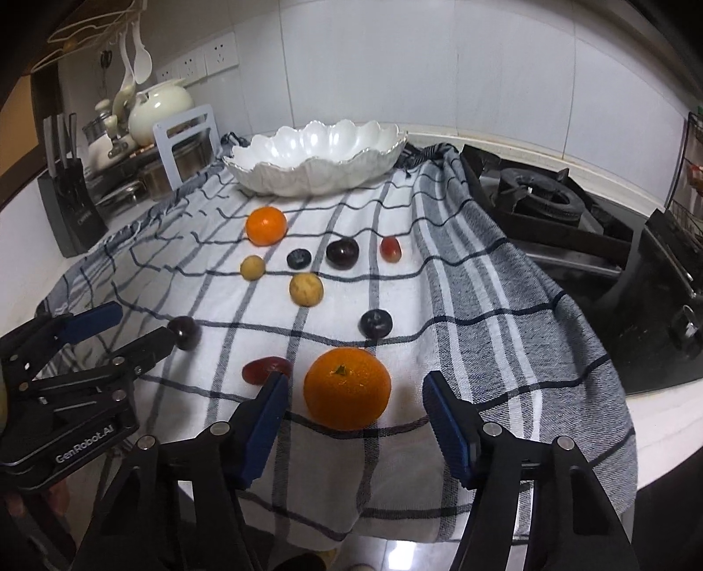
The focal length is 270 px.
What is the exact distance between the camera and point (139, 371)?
0.107m

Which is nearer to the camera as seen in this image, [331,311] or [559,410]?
[559,410]

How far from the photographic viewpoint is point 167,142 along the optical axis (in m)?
0.339

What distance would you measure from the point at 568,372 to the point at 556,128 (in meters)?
0.539

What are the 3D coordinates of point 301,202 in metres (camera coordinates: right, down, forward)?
(-0.072, -0.131, 0.337)

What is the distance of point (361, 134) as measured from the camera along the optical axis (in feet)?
1.444

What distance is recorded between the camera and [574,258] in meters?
0.211

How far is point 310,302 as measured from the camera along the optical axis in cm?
20.3

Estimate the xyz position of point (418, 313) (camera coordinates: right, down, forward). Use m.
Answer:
(0.046, 0.008, 0.195)

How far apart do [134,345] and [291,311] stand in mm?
122

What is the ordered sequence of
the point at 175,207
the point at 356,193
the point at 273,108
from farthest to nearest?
the point at 273,108 > the point at 175,207 > the point at 356,193

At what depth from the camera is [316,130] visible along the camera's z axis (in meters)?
0.451

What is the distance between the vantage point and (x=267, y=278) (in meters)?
0.237

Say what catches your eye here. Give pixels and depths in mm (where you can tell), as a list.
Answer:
- white scalloped bowl (314, 160): 262 mm
- red grape (264, 369)
- gas hob (541, 202): 227 mm

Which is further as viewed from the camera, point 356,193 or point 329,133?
point 329,133

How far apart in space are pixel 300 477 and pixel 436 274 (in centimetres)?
16.9

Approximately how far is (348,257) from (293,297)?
58 millimetres

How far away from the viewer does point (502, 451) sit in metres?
0.061
